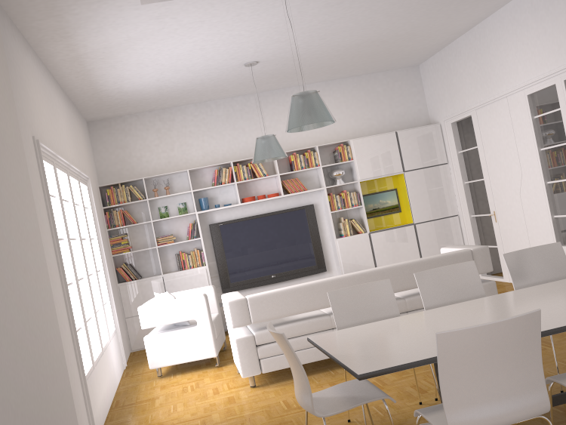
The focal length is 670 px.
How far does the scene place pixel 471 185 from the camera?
10414 millimetres

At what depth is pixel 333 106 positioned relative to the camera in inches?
423

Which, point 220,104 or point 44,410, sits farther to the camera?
point 220,104

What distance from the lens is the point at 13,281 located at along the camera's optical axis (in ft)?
9.88

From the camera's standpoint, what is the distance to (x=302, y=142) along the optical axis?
1063cm

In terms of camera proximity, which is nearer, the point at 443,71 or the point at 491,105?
the point at 491,105

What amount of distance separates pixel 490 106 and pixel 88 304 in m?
5.74

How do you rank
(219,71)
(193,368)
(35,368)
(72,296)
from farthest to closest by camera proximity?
1. (219,71)
2. (193,368)
3. (72,296)
4. (35,368)

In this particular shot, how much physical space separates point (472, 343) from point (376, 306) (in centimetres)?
203

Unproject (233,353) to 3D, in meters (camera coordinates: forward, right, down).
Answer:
(6.73, -0.50, 1.43)

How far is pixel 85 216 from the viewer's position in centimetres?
765

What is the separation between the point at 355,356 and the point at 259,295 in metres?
2.75

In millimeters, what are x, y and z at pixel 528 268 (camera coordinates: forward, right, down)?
(5025, 1827, 416)

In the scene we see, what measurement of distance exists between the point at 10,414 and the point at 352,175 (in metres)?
8.46

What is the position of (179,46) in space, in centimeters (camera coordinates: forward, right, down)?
(709, -109, -176)

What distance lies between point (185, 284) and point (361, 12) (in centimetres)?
476

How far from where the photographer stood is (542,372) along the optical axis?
9.62ft

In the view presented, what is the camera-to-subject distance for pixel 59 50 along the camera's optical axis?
6.38 m

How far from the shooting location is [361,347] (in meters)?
3.72

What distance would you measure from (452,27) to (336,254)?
12.1ft

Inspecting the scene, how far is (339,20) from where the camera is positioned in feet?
24.1

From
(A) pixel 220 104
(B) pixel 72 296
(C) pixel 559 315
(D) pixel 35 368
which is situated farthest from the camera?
(A) pixel 220 104

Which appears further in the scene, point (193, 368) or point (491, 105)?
point (491, 105)
